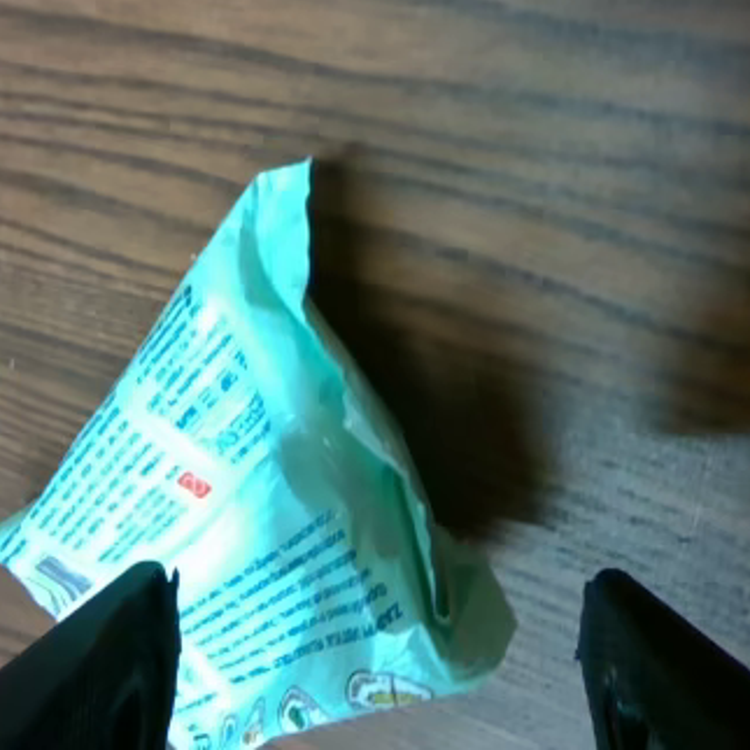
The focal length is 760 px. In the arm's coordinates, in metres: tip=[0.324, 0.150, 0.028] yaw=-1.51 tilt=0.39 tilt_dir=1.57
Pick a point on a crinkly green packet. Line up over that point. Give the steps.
Crinkly green packet: at (317, 653)
Going straight down, the gripper lands at: (412, 556)
Gap right in the image ≈ -0.013 m
Gap up in the image ≈ -0.017 m
Image right, in the arm's axes = (cos(yaw), sin(yaw)) = (cos(-1.51), sin(-1.51)) = (0.061, -0.998)
Image up, in the arm's axes = (-sin(yaw), cos(yaw)) = (0.998, 0.061)
Move = gap right × image right + gap up × image up = -0.013 × (0.061, -0.998) + (-0.017) × (0.998, 0.061) = (-0.018, 0.012) m
Goal = tip + move = (0.324, 0.150) + (-0.018, 0.012) = (0.306, 0.162) m
Distance to move = √((-0.018)² + 0.012²) = 0.022 m
Already lined up (within 0.02 m)? 0.022 ≥ 0.02, so no
